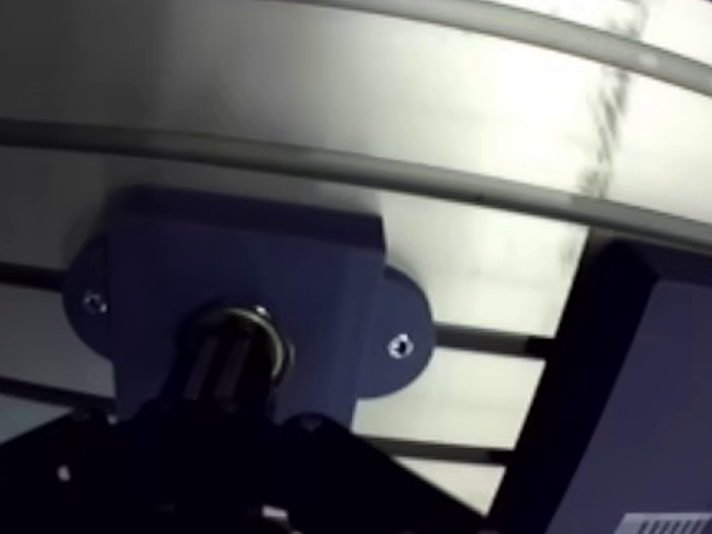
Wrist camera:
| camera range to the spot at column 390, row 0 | 16 cm |
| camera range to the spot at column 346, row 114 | 17 cm |
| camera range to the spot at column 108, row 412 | 22 cm |
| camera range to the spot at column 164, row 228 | 16 cm |
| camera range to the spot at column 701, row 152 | 18 cm |
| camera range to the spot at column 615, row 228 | 19 cm |
